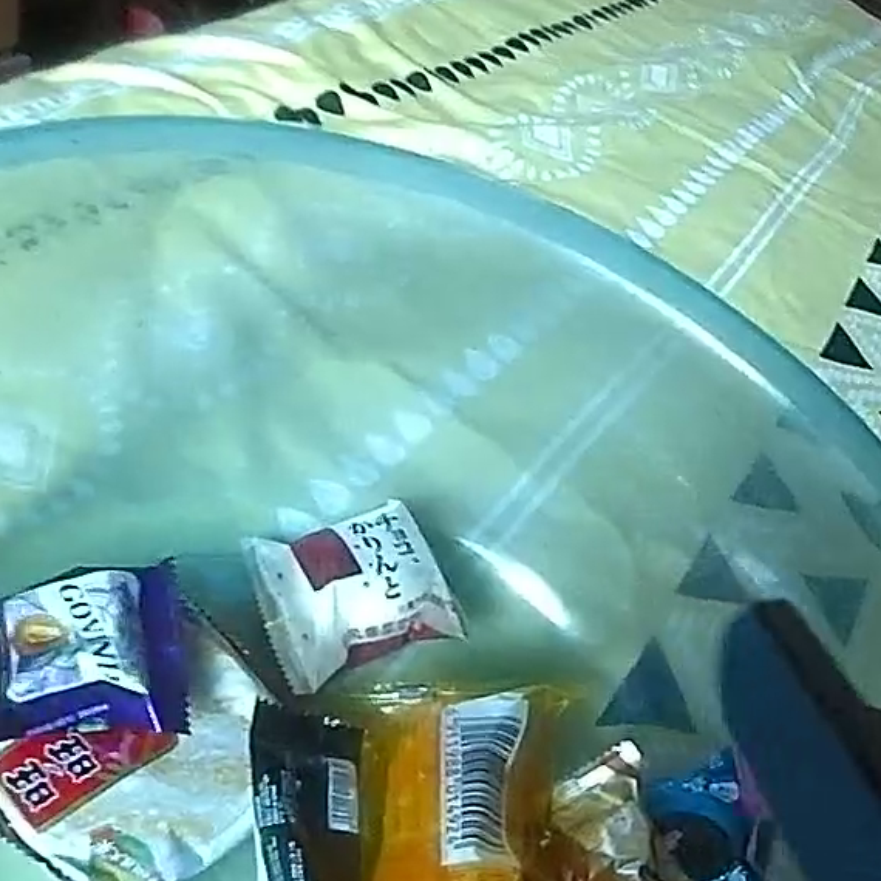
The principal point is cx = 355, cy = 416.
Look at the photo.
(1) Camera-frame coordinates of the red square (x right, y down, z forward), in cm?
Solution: [0.1, 6.8, 28.3]
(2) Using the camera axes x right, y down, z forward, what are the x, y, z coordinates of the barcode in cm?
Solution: [3.1, 11.4, 21.7]
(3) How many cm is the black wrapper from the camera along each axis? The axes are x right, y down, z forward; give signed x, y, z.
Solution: [-1.2, 12.7, 21.6]
